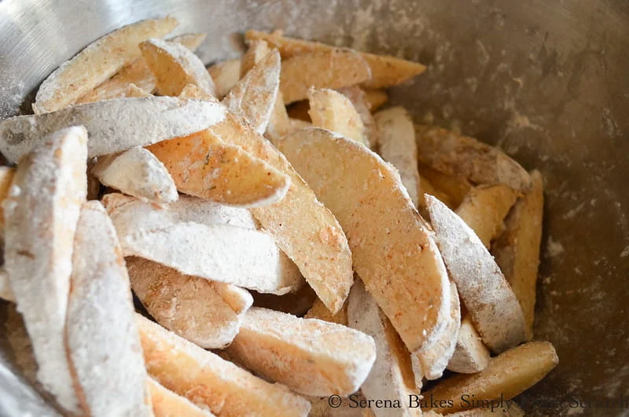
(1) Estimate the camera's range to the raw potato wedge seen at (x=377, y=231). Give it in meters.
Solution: ~0.317 m.
